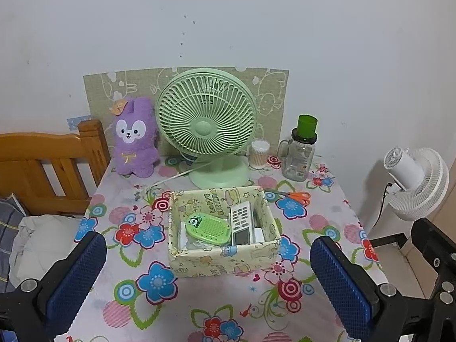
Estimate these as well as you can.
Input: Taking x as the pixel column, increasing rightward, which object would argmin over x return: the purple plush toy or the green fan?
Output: the purple plush toy
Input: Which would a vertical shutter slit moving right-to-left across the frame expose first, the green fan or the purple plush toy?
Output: the green fan
